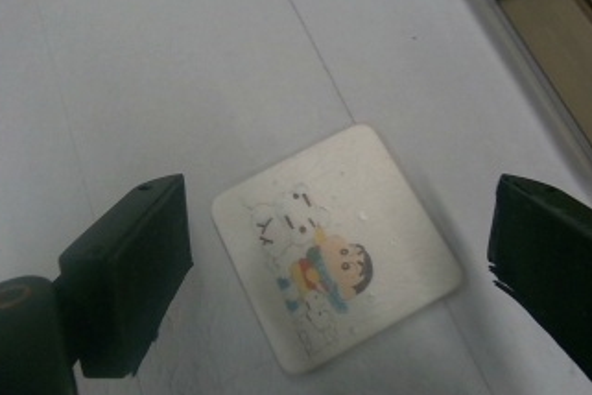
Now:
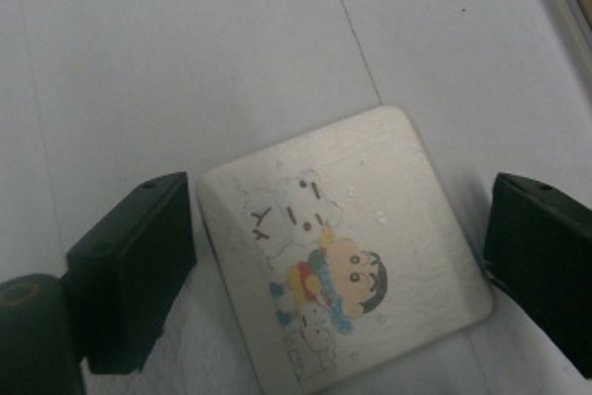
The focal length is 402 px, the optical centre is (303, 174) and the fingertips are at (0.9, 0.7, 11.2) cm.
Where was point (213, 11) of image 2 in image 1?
[210, 66]
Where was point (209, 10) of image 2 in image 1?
[206, 65]
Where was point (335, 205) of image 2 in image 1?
[324, 209]
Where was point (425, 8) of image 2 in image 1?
[382, 40]
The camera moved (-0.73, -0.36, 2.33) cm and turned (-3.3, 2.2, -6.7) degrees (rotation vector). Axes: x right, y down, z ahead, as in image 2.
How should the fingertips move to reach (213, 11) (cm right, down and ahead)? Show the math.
Same point in image 1: (210, 66)
Lens distortion: small
Without the rotation = (210, 66) rotated by (3.3, -2.2, 6.7) degrees = (207, 28)
Shift in y = 28 - 11 = 17 px
Pixels from centre = 28 - 174 = -146 px
Depth = (focal length × move down - pixels from centre × move ahead) / shift = (402 × (-0.36) - (-146) × 2.33) / 17 = (-144.72 - (-340.18)) / 17 = 195.46 / 17 = 11.5 cm
Right of the camera = (x - centre x) × depth / focal length = (213 - 303) × 11.5 / 402 = -2.6 cm
Down from the camera = (y - centre y) × depth / focal length = (11 - 174) × 11.5 / 402 = -4.7 cm
From the fingertips = (right, down, depth) - fingertips = (-2.6, -4.7, 11.5) - (0.9, 0.7, 11.2) = (-3.5, -5.4, 0.3) cm
Between the fingers? no
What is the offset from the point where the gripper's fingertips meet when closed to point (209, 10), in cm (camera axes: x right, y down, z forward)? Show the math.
Same point in image 1: (206, 65)
Lens distortion: small
Without the rotation = (206, 65) rotated by (3.3, -2.2, 6.7) degrees = (203, 27)
Shift in y = 27 - 10 = 17 px
Pixels from centre = 27 - 174 = -147 px
Depth = (focal length × move down - pixels from centre × move ahead) / shift = (402 × (-0.36) - (-147) × 2.33) / 17 = (-144.72 - (-342.51)) / 17 = 197.79 / 17 = 11.6 cm
Right of the camera = (x - centre x) × depth / focal length = (209 - 303) × 11.6 / 402 = -2.7 cm
Down from the camera = (y - centre y) × depth / focal length = (10 - 174) × 11.6 / 402 = -4.7 cm
From the fingertips = (right, down, depth) - fingertips = (-2.7, -4.7, 11.6) - (0.9, 0.7, 11.2) = (-3.6, -5.4, 0.4) cm
Between the fingers? no
